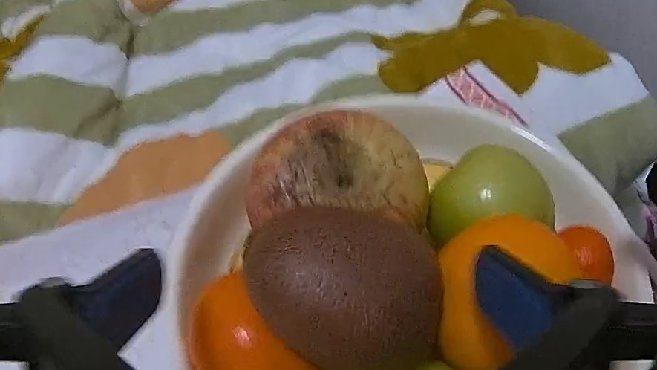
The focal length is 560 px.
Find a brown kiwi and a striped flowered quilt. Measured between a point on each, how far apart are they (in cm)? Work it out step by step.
Brown kiwi: pixel (347, 284), depth: about 15.1 cm
Striped flowered quilt: pixel (4, 73), depth: about 56.4 cm
Offset across the image: about 38.6 cm
Depth offset = 56.4 - 15.1 = 41.3 cm
Straight-line distance = sqrt(offset across the image^2 + depth offset^2) = sqrt(38.6^2 + 41.3^2) = 56.5 cm
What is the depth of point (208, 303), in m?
0.181
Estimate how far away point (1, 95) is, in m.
0.509
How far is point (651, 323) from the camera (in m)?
0.084
